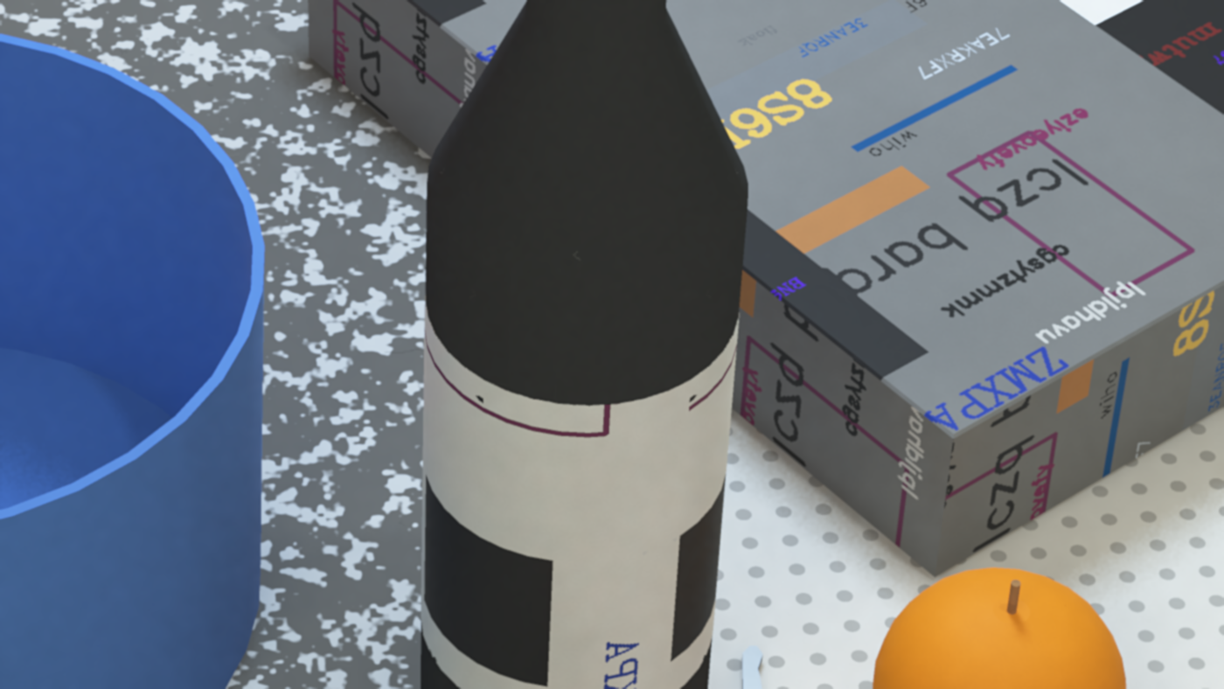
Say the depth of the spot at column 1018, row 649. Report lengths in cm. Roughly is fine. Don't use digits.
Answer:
One hundred two centimetres
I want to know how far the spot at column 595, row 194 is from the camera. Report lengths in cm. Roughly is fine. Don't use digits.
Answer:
Ninety-one centimetres
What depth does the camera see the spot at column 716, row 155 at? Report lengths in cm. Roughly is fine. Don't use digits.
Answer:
Ninety-three centimetres
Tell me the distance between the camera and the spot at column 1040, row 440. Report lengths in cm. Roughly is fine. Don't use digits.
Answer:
One hundred eleven centimetres
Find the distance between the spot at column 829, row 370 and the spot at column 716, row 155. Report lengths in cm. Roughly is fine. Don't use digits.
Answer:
Twenty centimetres
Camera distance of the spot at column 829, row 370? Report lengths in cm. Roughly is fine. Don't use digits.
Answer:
One hundred twelve centimetres
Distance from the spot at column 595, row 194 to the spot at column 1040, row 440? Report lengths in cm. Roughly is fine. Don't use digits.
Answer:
Twenty-four centimetres
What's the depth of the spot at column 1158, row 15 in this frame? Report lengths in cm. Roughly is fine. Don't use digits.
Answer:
One hundred twenty-two centimetres
